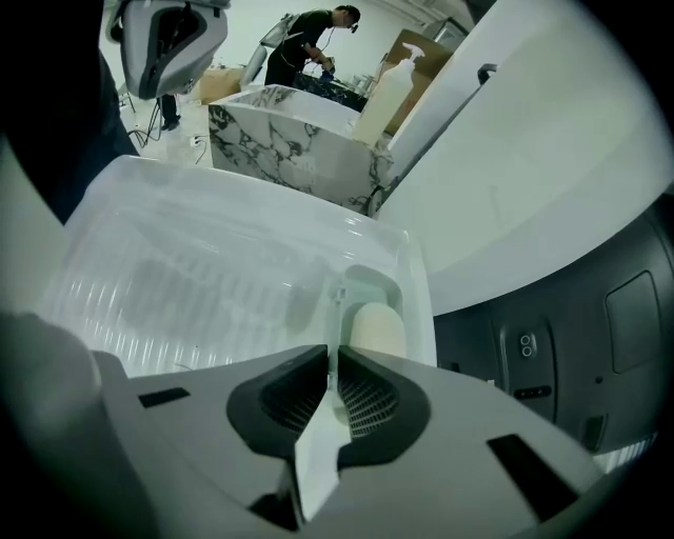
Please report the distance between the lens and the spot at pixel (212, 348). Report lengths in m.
0.121 m
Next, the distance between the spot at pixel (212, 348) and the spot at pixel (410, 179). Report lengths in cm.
38.2 cm
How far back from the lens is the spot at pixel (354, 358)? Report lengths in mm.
92 mm
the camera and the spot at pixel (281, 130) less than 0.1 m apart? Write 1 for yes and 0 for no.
0
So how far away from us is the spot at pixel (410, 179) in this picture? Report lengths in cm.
26.1 cm
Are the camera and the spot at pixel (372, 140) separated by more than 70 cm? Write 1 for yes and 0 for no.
0
